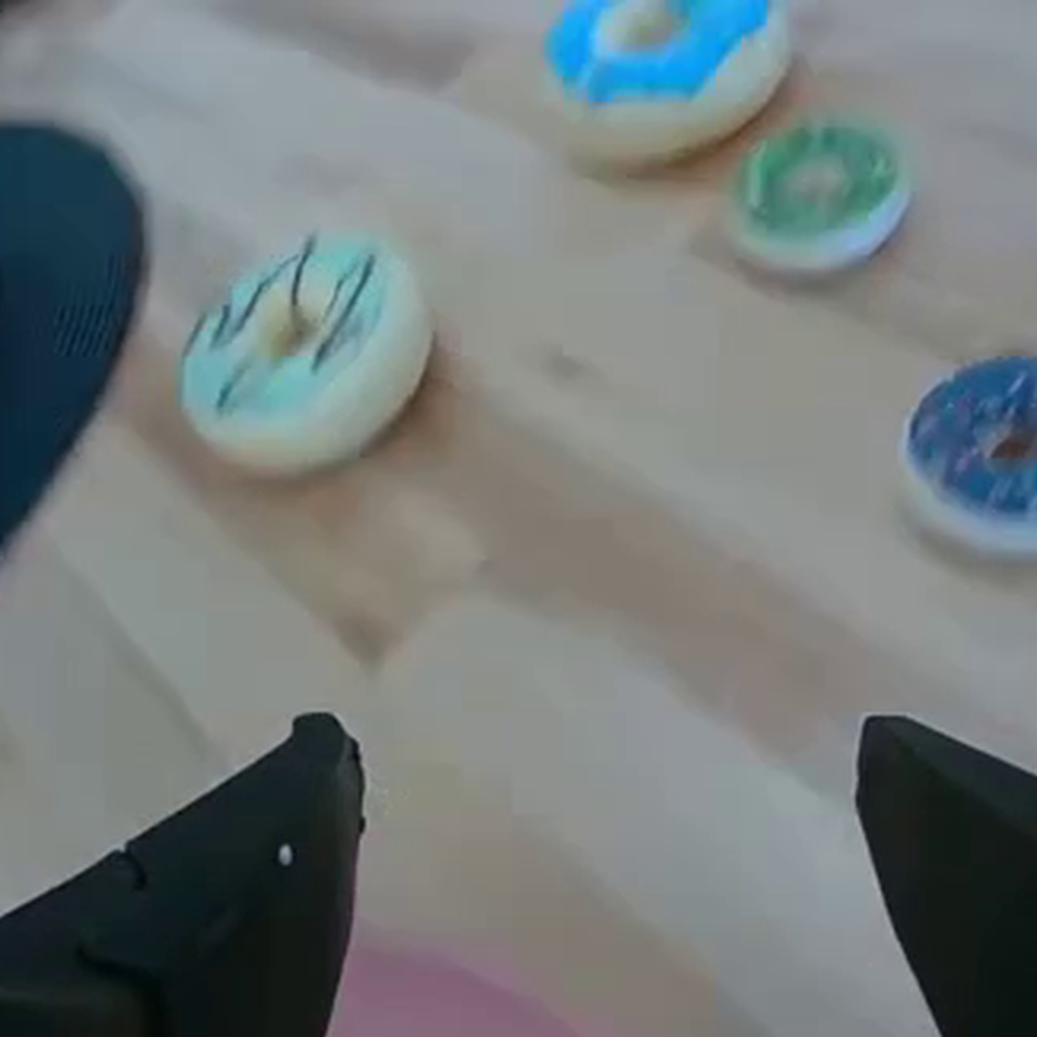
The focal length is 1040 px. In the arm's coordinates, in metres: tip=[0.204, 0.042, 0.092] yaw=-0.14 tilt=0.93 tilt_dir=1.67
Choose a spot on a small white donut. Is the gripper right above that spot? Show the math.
Small white donut: at (303, 361)
Going straight down, the gripper lands at: (746, 955)
Error right in the image ≈ -0.105 m
Error up in the image ≈ 0.167 m
Image right, in the arm's axes = (cos(yaw), sin(yaw)) = (cos(-0.14), sin(-0.14)) = (0.990, -0.140)
Image up, in the arm's axes = (-sin(yaw), cos(yaw)) = (0.140, 0.990)
Move = error right × image right + error up × image up = -0.105 × (0.990, -0.140) + 0.167 × (0.140, 0.990) = (-0.081, 0.180) m
Goal = tip + move = (0.204, 0.042) + (-0.081, 0.180) = (0.123, 0.222) m
Distance to move = √((-0.081)² + 0.180²) = 0.197 m
Lined up (within 0.02 m)? 0.197 ≥ 0.02, so no
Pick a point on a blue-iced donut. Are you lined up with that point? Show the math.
Blue-iced donut: at (1025, 446)
Going straight down, the gripper lands at: (746, 955)
Error right in the image ≈ 0.072 m
Error up in the image ≈ 0.098 m
Image right, in the arm's axes = (cos(yaw), sin(yaw)) = (cos(-0.14), sin(-0.14)) = (0.990, -0.140)
Image up, in the arm's axes = (-sin(yaw), cos(yaw)) = (0.140, 0.990)
Move = error right × image right + error up × image up = 0.072 × (0.990, -0.140) + 0.098 × (0.140, 0.990) = (0.085, 0.087) m
Goal = tip + move = (0.204, 0.042) + (0.085, 0.087) = (0.289, 0.129) m
Distance to move = √(0.085² + 0.087²) = 0.122 m
Lined up (within 0.02 m)? 0.122 ≥ 0.02, so no
